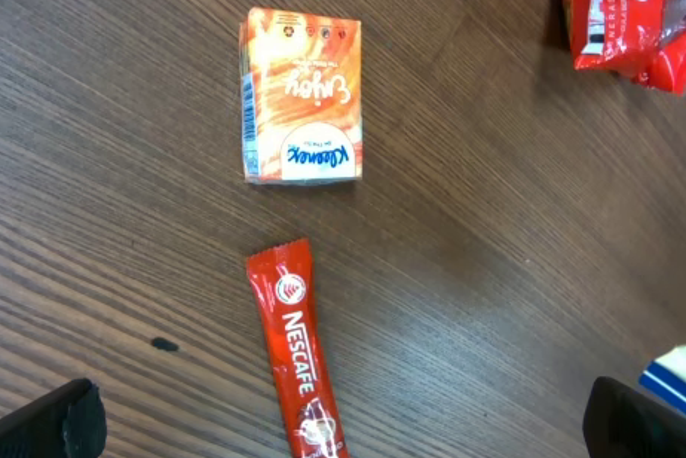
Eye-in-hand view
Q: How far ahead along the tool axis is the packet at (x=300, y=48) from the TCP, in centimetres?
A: That'd be 16 cm.
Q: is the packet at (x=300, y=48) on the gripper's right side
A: No
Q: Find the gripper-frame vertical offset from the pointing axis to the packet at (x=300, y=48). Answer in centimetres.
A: You'd move 5 cm up.
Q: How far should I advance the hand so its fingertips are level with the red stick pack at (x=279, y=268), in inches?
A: Still 5 in.
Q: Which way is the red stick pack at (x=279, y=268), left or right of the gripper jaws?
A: Left!
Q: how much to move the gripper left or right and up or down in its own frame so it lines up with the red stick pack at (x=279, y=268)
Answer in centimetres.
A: Move 3 cm left and 5 cm down.
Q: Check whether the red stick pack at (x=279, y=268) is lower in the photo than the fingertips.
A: No.
